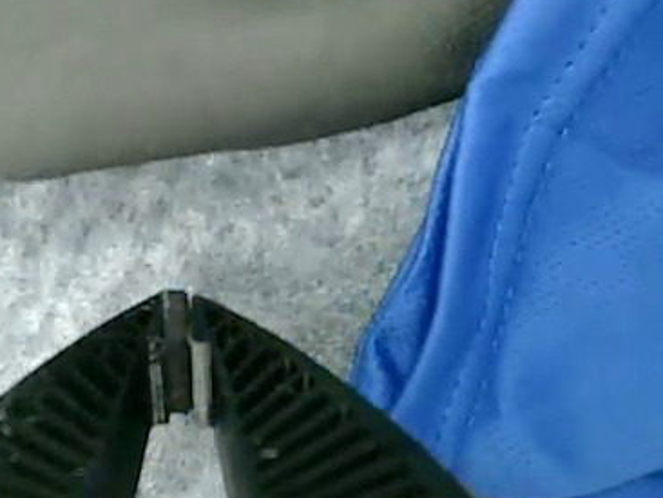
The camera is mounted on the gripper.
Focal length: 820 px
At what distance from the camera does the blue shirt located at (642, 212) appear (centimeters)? Around 13.5 centimeters
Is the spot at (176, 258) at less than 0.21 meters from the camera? Yes
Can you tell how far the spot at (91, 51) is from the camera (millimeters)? Around 120 millimeters
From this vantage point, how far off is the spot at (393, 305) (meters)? Around 0.134 meters
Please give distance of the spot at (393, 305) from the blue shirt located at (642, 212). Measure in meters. Around 0.041 meters
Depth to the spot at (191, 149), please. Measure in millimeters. Around 126 millimeters
